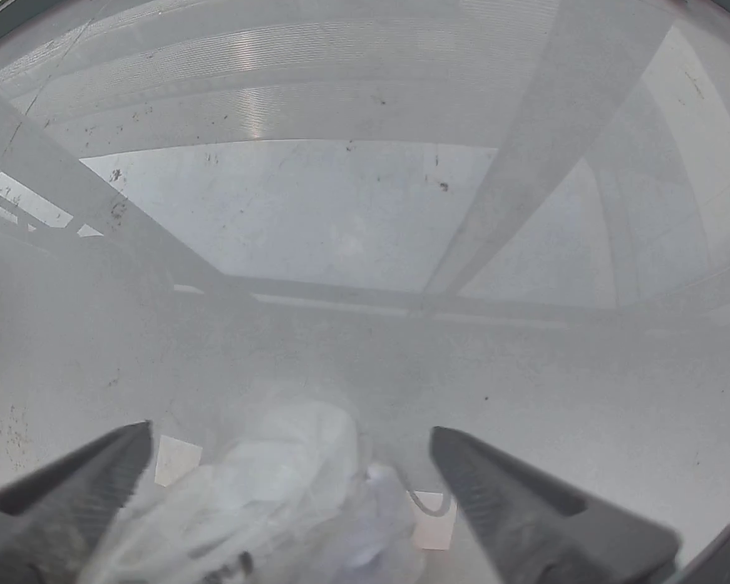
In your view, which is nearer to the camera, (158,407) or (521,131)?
(158,407)

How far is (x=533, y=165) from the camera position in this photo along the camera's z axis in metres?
0.155

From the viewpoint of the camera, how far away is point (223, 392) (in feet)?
0.421

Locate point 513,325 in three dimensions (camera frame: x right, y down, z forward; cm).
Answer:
(6.3, 1.4, 13.6)

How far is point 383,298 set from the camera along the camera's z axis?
0.139 m

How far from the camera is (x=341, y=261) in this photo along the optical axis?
14.3 cm

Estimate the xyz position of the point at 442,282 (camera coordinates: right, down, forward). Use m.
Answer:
(0.033, -0.004, 0.141)

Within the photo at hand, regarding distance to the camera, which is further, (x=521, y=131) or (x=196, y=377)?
(x=521, y=131)

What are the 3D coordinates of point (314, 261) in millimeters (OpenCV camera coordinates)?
(-22, -14, 143)

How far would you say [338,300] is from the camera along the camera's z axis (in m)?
0.138

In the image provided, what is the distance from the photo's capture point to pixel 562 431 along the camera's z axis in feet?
0.399

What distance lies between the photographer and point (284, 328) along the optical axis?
13.5 centimetres

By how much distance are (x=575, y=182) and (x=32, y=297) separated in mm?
316

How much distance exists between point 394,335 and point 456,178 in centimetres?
8.2

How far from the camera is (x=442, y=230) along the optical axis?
0.147 metres

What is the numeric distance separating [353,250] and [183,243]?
0.277 feet

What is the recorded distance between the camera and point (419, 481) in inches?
4.57

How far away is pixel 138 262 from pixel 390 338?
130 millimetres

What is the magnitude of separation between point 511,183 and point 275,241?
0.386ft

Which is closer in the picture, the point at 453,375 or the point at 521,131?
the point at 453,375

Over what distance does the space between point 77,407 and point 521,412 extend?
205 millimetres
